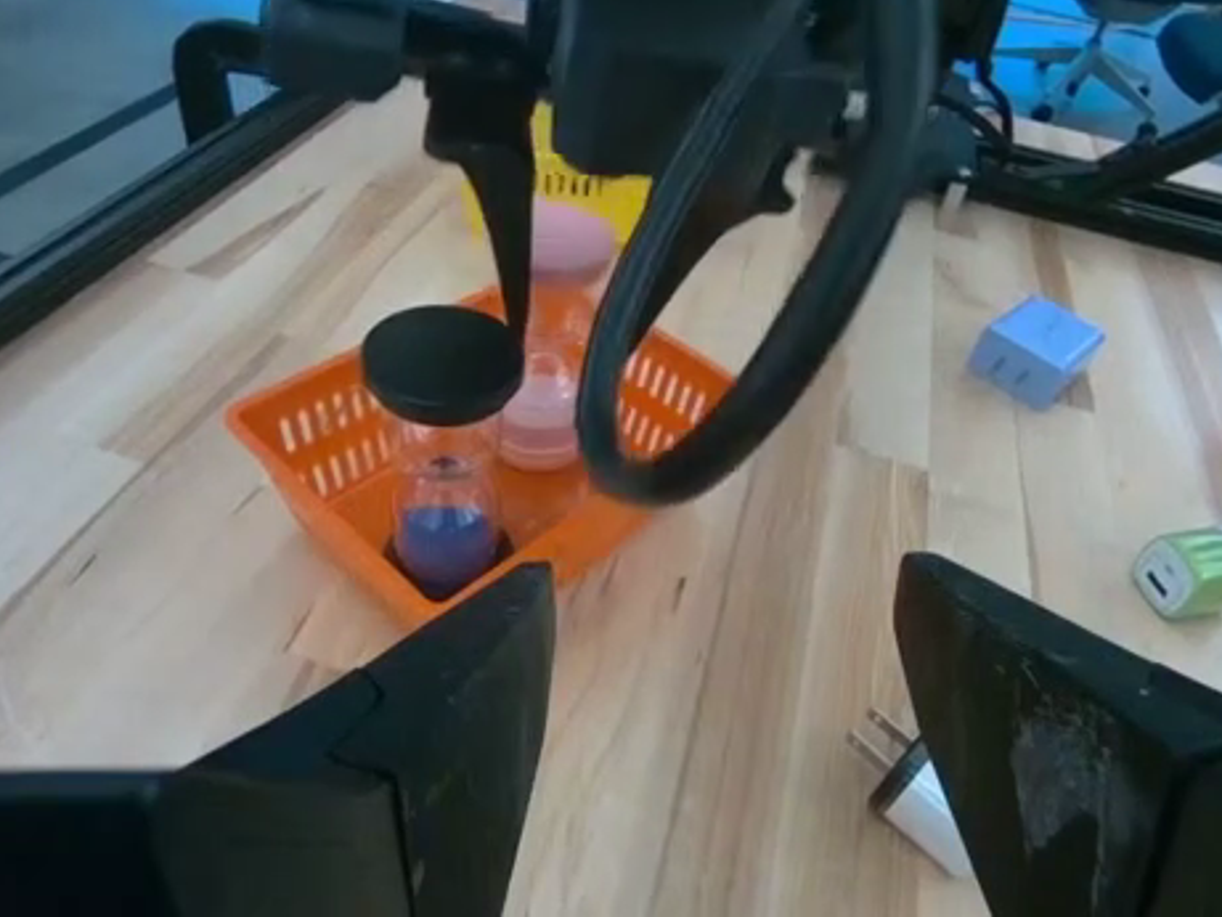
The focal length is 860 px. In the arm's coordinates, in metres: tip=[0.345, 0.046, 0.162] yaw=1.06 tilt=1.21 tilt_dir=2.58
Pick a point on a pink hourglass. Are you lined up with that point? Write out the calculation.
Pink hourglass: at (560, 335)
Going straight down, the gripper lands: below the picture
Offset right in the picture ≈ -0.034 m
Offset up in the picture ≈ 0.208 m
Picture right, in the arm's axes = (cos(yaw), sin(yaw)) = (cos(1.06), sin(1.06)) = (0.489, 0.872)
Picture up, in the arm's axes = (-sin(yaw), cos(yaw)) = (-0.872, 0.489)
Move = offset right · picture right + offset up · picture up = -0.034 · (0.489, 0.872) + 0.208 · (-0.872, 0.489) = (-0.198, 0.072) m
Target = tip + move = (0.345, 0.046) + (-0.198, 0.072) = (0.147, 0.118) m
Distance to move = √((-0.198)² + 0.072²) = 0.211 m
Lined up (within 0.02 m)? 0.211 ≥ 0.02, so no
